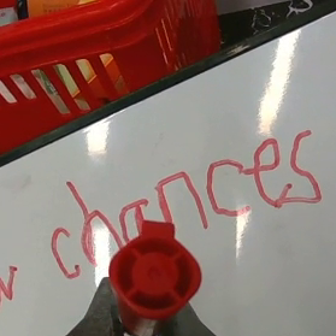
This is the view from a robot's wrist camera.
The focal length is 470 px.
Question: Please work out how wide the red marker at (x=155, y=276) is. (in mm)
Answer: 14

